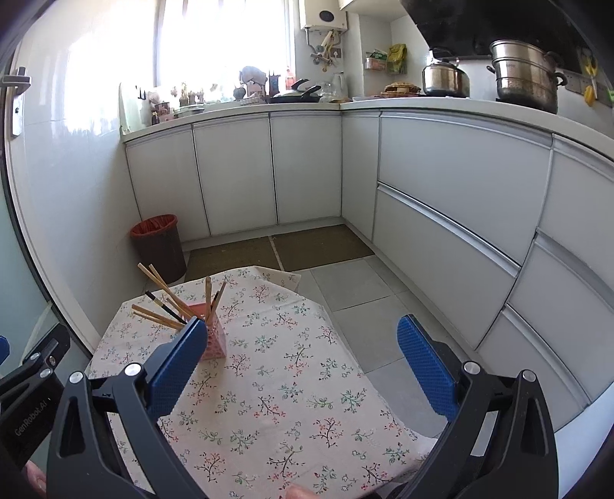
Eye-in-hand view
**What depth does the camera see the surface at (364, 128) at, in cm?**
The surface at (364, 128) sits about 97.9 centimetres away.

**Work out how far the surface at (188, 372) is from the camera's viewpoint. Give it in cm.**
Its depth is about 8.5 centimetres.

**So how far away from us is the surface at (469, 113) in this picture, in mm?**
Roughly 430 millimetres.

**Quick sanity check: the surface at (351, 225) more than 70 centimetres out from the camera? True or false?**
True

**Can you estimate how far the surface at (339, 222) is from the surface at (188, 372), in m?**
Close to 1.490 metres.

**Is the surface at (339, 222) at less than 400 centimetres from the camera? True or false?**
True

